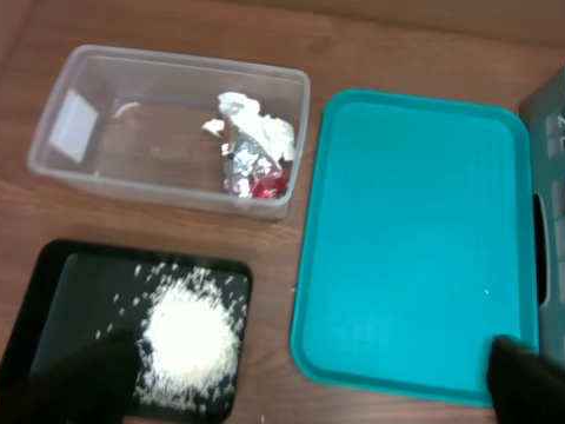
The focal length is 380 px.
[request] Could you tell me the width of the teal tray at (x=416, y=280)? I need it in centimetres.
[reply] Best guess: 30.6 centimetres.
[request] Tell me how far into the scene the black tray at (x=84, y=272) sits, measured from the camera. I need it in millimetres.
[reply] The black tray at (x=84, y=272) sits about 499 millimetres away.
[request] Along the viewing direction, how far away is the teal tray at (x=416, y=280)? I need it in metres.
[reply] Roughly 0.502 metres from the viewpoint.
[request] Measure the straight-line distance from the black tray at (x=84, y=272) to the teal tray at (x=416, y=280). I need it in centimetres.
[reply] It comes to 43.7 centimetres.
